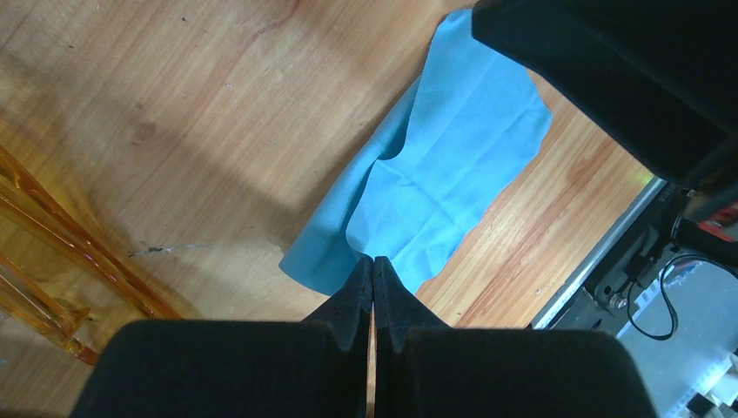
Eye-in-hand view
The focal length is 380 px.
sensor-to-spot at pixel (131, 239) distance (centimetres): 13.0
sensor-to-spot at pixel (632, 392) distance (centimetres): 2.9
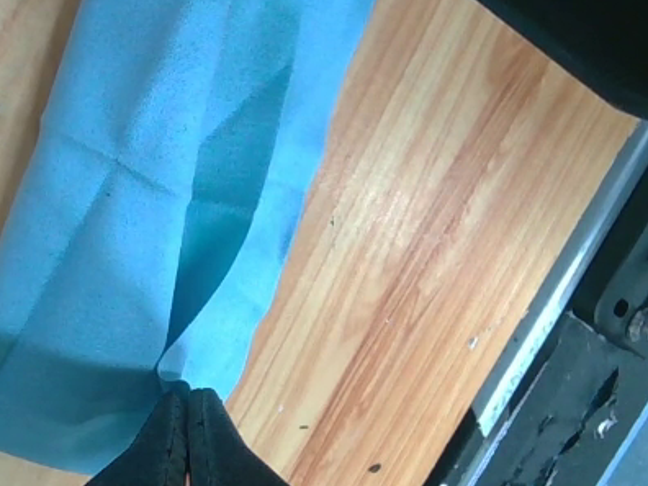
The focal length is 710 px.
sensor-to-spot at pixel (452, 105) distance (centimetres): 18.8
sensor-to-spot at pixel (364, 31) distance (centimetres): 16.1
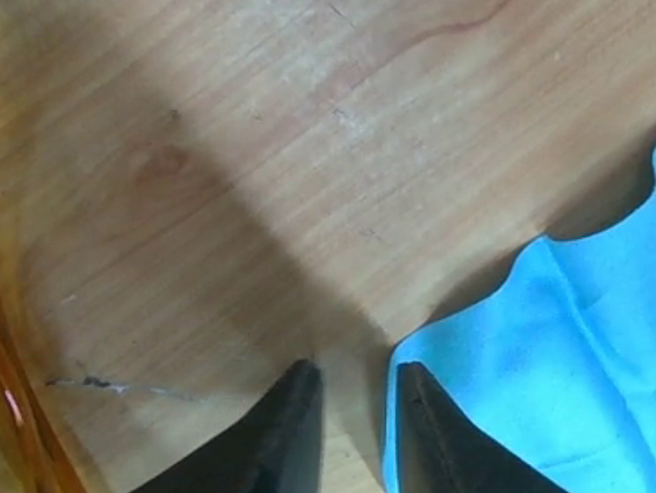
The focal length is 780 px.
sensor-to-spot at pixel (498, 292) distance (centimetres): 15.5
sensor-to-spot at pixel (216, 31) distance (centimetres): 12.2
